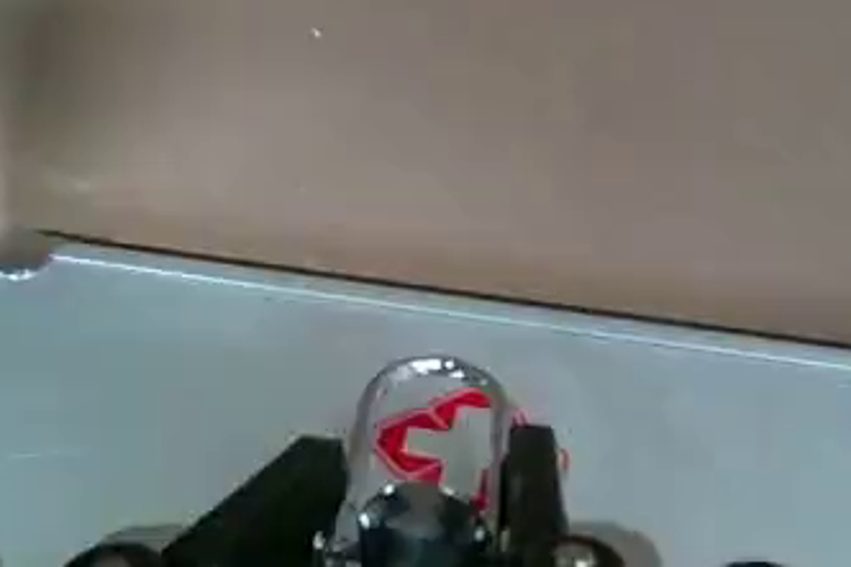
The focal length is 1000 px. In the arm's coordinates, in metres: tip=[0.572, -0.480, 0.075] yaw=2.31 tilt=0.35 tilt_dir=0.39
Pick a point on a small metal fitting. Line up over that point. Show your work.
Small metal fitting: pixel (416, 540)
Going straight down, the gripper lands at: (420, 478)
Gap right in the image ≈ 0.003 m
Gap up in the image ≈ 0.009 m (as if seen from straight overhead; perspective puts the point's pixel below the landing spot)
Image right, in the arm's axes = (cos(yaw), sin(yaw)) = (cos(2.31), sin(2.31)) = (-0.674, 0.739)
Image up, in the arm's axes = (-sin(yaw), cos(yaw)) = (-0.739, -0.674)
Move = gap right * image right + gap up * image up = 0.003 * (-0.674, 0.739) + 0.009 * (-0.739, -0.674) = (-0.009, -0.004) m
New position = tip + move = (0.572, -0.480) + (-0.009, -0.004) = (0.563, -0.484) m
Distance to move = sqrt((-0.009)^2 + (-0.004)^2) = 0.010 m
Lined up to begin with (within 0.02 m)? 0.010 < 0.02, so yes
